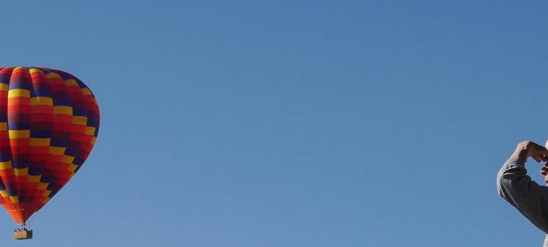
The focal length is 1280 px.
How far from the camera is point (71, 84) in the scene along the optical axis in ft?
132

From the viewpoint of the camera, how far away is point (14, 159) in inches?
1535

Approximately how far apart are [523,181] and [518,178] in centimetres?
4

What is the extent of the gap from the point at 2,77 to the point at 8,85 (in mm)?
637

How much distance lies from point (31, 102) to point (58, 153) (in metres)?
1.76

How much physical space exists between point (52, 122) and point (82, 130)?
116 cm

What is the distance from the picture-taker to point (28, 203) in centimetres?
4010

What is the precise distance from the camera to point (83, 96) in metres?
40.3

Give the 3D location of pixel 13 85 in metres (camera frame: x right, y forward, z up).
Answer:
(-7.85, 39.33, 1.14)

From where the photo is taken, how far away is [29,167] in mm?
39148

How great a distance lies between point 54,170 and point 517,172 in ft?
115

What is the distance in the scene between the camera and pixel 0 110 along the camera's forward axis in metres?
38.8

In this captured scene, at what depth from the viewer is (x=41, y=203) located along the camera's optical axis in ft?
132

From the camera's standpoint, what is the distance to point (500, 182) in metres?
5.37

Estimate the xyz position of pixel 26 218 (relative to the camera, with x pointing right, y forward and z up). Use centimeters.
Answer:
(-771, 4050, -298)

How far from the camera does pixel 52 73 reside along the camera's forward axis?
4030cm

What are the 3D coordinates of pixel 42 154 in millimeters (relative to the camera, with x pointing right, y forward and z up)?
(-6927, 38909, -937)
